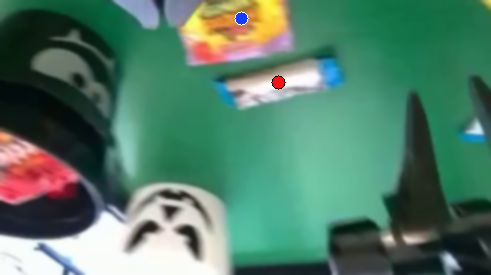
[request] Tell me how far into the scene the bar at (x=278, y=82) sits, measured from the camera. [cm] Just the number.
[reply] 30.5
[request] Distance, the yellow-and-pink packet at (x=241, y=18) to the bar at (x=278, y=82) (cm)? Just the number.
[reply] 6.7
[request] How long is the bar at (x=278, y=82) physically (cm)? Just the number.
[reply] 9.3
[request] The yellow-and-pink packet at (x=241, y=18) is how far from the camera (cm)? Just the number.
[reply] 26.5
